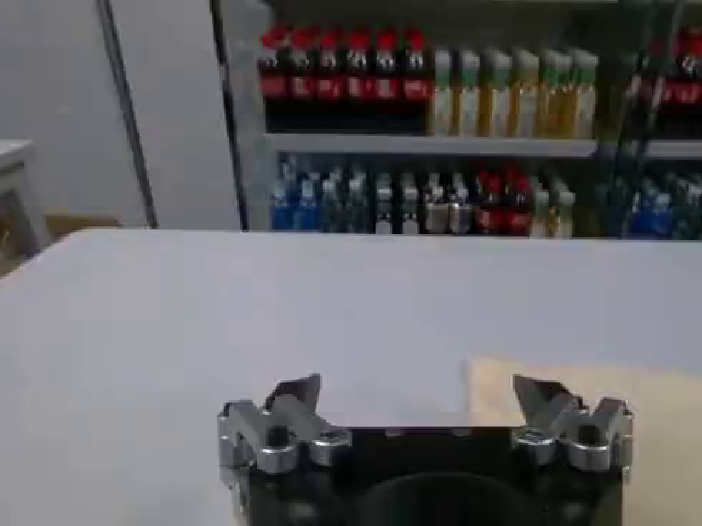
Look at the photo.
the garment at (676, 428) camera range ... 28 cm
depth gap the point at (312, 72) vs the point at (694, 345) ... 85 cm
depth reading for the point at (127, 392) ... 33 cm
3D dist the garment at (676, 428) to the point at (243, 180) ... 111 cm
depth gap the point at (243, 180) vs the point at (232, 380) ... 90 cm
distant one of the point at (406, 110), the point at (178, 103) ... the point at (178, 103)
